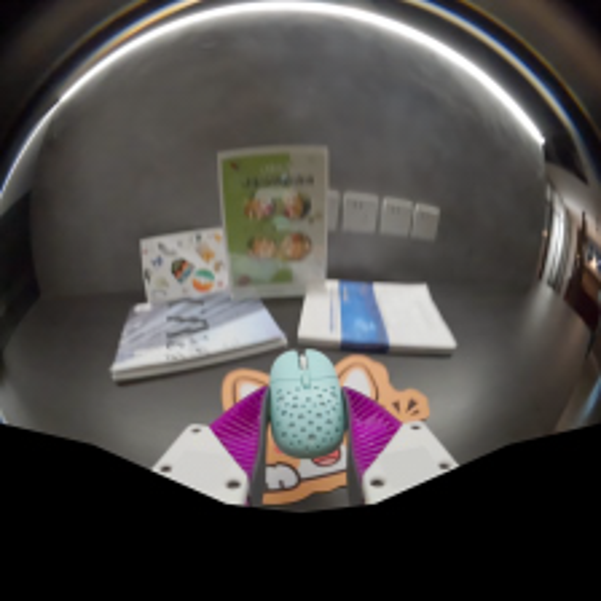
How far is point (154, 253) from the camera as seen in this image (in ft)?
1.512

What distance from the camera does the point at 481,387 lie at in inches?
11.26

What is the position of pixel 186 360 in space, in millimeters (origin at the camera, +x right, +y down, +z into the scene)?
(-173, 92, 316)

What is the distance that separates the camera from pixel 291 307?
495mm

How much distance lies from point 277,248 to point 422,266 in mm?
437

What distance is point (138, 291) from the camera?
53.4cm

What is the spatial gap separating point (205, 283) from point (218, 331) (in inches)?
6.86

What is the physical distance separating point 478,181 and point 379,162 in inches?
15.19

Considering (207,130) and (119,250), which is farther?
(119,250)

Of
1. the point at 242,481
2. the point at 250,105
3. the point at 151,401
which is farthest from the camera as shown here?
the point at 250,105

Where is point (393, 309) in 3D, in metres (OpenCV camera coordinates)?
(0.192, 0.021, 0.465)

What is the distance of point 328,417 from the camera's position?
11.9cm

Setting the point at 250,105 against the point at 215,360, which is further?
the point at 250,105

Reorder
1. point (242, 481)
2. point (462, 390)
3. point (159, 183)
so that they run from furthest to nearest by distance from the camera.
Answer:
point (159, 183) > point (462, 390) > point (242, 481)

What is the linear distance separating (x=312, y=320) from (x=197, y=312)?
23.2 centimetres

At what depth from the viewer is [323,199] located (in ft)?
1.430

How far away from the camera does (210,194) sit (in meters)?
0.465

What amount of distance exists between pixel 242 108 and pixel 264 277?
401 millimetres

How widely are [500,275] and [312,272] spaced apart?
0.825 m

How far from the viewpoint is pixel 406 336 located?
0.387 metres

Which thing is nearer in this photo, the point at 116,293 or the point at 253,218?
the point at 253,218

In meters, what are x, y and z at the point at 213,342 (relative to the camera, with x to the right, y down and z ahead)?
(-0.146, 0.070, 0.368)

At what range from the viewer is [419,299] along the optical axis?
50.4 cm
